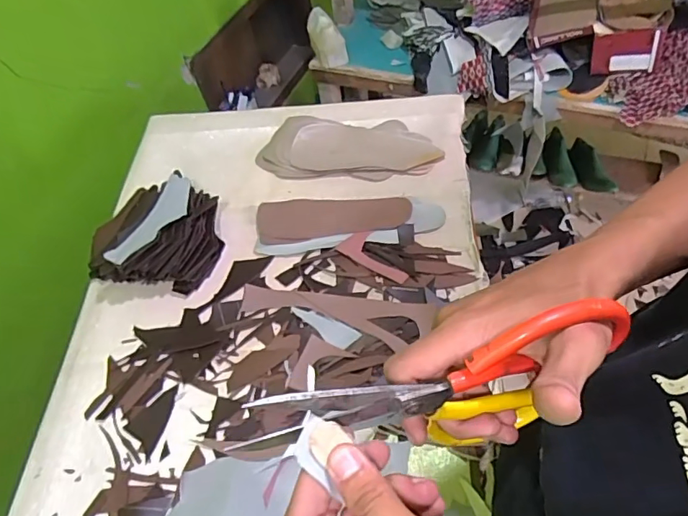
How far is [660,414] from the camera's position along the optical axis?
0.880ft

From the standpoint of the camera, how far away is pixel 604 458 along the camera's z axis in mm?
307

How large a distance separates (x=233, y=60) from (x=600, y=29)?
112.7 cm

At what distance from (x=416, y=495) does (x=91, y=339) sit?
654mm

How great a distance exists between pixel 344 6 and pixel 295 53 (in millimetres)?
591

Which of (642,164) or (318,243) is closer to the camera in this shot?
(318,243)

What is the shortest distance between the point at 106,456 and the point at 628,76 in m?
1.18

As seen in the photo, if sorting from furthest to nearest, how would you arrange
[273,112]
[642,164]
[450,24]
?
[642,164]
[450,24]
[273,112]

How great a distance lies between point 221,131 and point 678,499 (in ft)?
2.92

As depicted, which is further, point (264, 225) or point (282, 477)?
point (264, 225)

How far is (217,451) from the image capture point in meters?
0.64

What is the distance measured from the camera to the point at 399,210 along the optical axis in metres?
0.81

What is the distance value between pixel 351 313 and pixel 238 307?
16.7 centimetres

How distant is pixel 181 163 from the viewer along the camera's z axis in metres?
0.94

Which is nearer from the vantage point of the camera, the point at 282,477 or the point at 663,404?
the point at 663,404

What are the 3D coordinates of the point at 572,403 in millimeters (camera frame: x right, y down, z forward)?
(93, 59, 198)

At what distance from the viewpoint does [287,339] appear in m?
0.71

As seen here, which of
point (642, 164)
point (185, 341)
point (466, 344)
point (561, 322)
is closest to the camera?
point (561, 322)

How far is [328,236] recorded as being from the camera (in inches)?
31.44

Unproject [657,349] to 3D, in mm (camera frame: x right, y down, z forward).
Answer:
(181, 53, 275)

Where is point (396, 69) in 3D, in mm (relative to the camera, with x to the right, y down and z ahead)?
(128, -451, 1199)

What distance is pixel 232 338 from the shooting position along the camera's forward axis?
2.396 feet

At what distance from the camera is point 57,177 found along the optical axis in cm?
109.7
